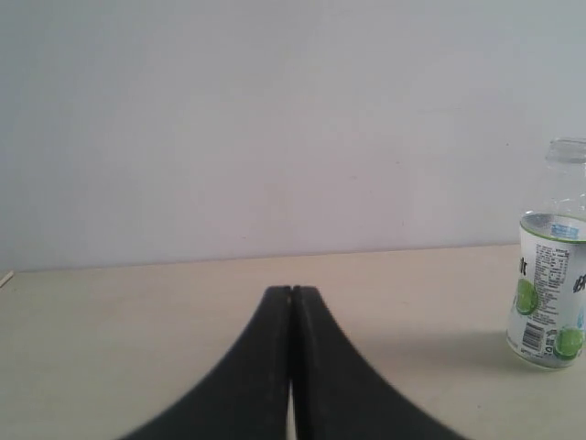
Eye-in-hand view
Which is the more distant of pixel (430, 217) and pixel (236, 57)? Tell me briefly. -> Pixel (430, 217), it's more distant.
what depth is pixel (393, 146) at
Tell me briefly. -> 0.648 metres, roughly.
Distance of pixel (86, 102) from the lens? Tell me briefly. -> It's about 0.597 metres away.
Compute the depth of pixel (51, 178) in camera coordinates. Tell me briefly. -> The depth is 0.633 metres.
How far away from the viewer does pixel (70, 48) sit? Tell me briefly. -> Its depth is about 0.570 metres.
